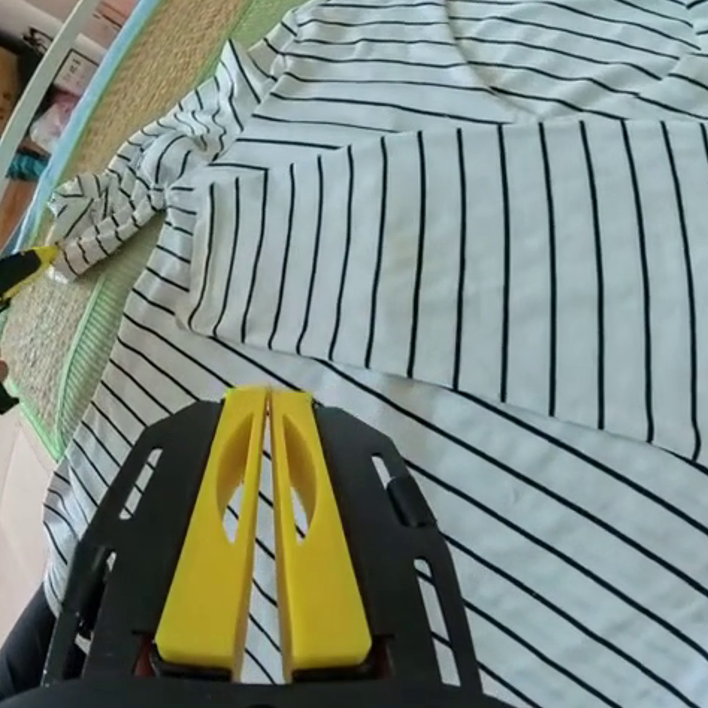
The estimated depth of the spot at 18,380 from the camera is 15.8 inches.
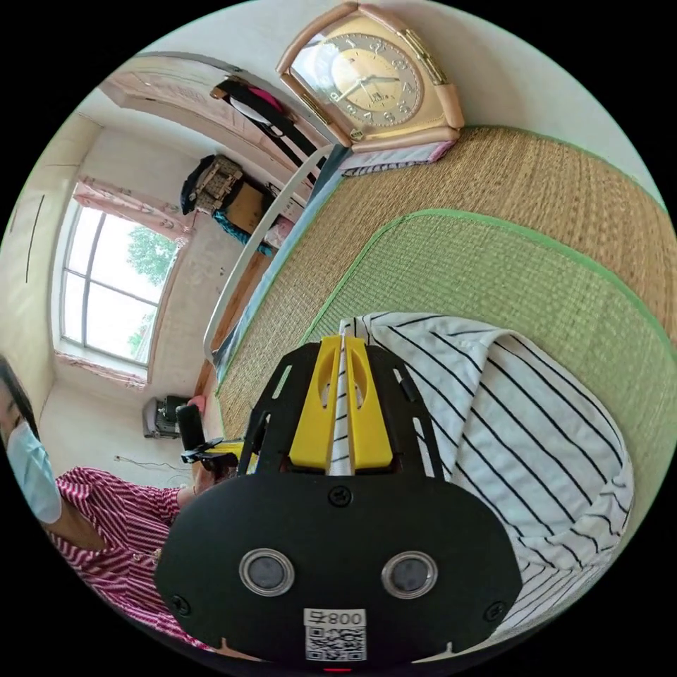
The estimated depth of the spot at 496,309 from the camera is 5.7 inches.
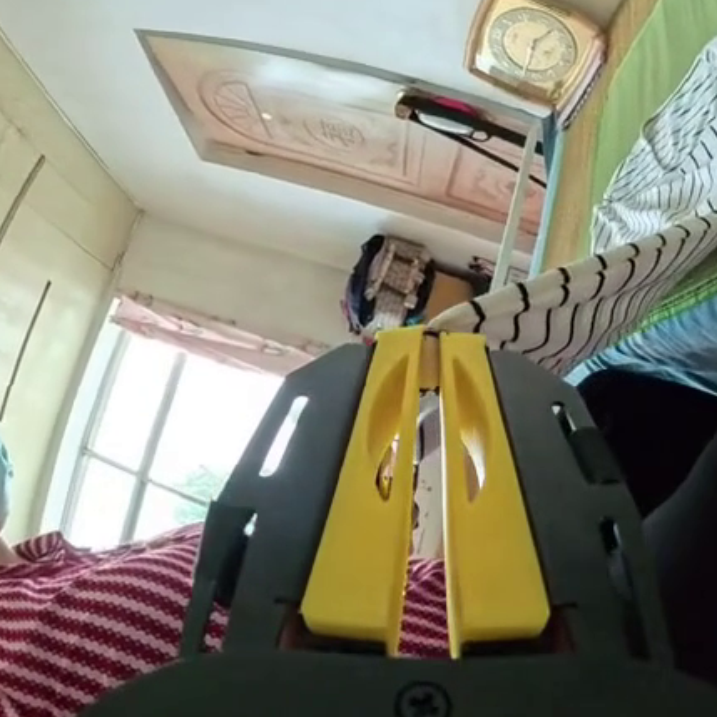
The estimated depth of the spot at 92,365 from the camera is 123.1 inches.
